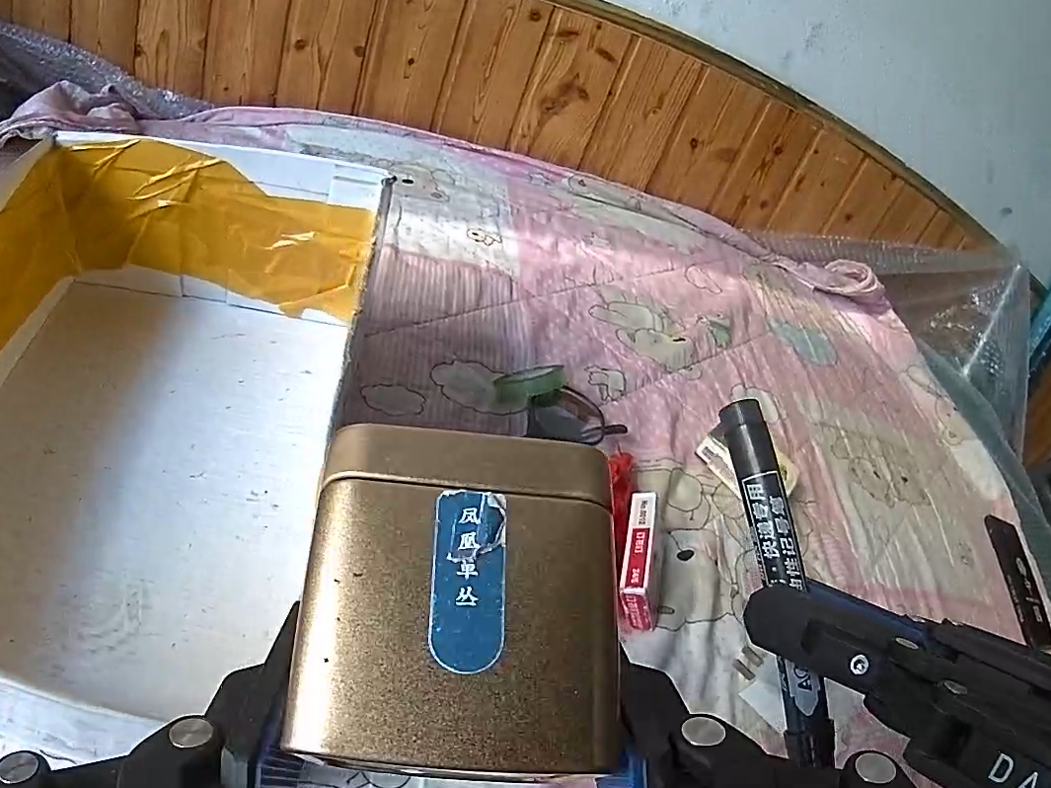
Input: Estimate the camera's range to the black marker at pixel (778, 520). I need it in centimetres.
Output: Around 16 centimetres
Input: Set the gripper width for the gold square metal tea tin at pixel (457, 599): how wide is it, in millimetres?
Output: Around 44 millimetres
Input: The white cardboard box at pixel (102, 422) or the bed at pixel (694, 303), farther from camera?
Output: The bed
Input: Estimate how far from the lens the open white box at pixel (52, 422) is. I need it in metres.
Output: Around 0.30 metres
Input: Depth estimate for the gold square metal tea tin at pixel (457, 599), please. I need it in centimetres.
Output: Around 8 centimetres
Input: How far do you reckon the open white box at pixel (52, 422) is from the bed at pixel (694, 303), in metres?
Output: Around 0.57 metres
